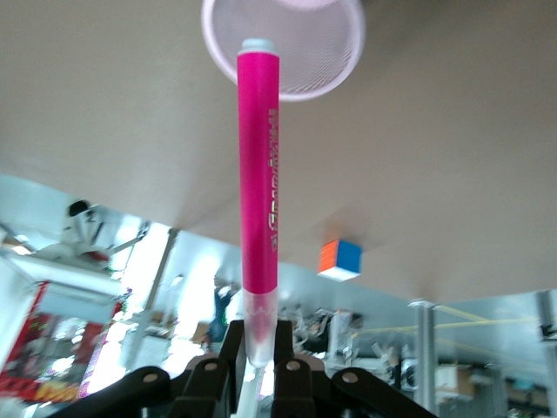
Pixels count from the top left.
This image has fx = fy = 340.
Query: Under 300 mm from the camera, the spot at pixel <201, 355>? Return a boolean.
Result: true
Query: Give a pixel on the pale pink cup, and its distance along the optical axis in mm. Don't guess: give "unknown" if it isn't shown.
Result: <322, 52>, 227 mm
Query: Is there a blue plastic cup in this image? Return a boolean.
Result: false
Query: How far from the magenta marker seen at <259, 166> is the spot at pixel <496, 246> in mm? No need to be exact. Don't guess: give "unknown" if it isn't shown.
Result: I get 652 mm.
